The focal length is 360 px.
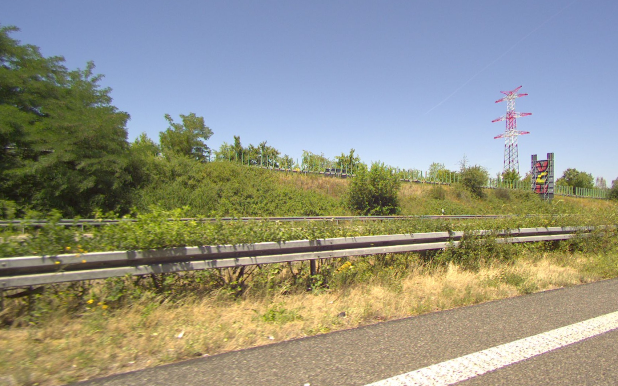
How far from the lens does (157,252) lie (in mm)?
4505

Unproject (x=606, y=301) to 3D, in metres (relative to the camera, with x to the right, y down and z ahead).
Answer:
(4.31, 1.51, 5.06)

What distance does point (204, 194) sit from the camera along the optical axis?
90.8ft

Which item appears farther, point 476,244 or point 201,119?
point 201,119

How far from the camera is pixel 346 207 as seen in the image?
3335cm

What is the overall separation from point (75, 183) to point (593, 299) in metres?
27.1

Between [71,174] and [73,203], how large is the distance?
2.29m

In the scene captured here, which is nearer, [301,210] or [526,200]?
[301,210]

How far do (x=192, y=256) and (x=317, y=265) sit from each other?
7.52 feet

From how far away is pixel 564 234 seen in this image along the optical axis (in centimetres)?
909

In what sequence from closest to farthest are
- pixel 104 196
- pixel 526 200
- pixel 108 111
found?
1. pixel 104 196
2. pixel 108 111
3. pixel 526 200

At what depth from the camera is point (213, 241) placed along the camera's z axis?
513 cm

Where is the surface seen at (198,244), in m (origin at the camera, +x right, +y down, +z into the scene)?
(-1.45, 0.65, 4.74)

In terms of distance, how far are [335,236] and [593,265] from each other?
5.59 meters

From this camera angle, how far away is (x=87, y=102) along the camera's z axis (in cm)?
2876

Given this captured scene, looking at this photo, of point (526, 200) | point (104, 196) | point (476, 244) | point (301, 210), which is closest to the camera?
point (476, 244)

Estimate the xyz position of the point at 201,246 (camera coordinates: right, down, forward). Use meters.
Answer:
(-1.42, 0.67, 4.76)

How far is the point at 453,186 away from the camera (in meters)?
42.9

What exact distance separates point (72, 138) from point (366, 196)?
2266 cm

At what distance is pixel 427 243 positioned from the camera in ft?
22.2

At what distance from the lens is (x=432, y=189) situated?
134ft

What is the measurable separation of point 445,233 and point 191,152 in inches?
1245
